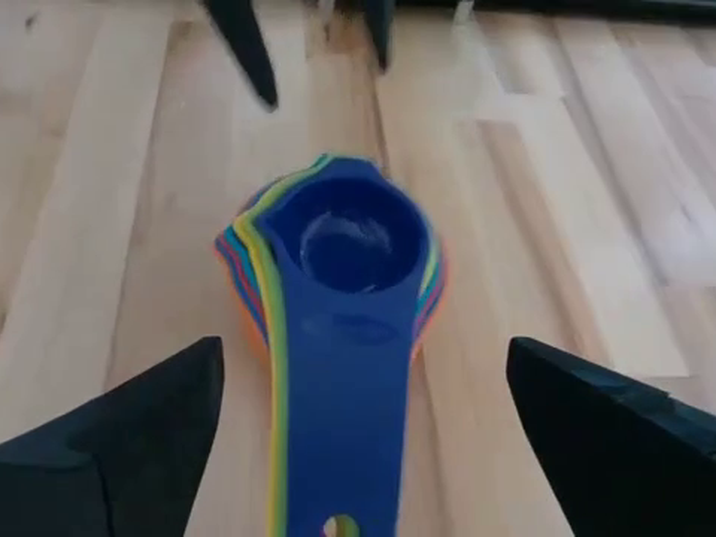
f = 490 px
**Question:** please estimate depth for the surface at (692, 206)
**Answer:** The surface at (692, 206) sits 12.3 in from the camera.

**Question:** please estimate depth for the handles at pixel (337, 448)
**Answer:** The handles at pixel (337, 448) sits 5.5 in from the camera.

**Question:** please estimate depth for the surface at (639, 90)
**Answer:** The surface at (639, 90) sits 14.7 in from the camera.

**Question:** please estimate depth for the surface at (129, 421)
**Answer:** The surface at (129, 421) sits 2.5 in from the camera.

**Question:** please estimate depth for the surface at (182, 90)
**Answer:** The surface at (182, 90) sits 11.7 in from the camera.

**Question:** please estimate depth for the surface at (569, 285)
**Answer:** The surface at (569, 285) sits 10.4 in from the camera.

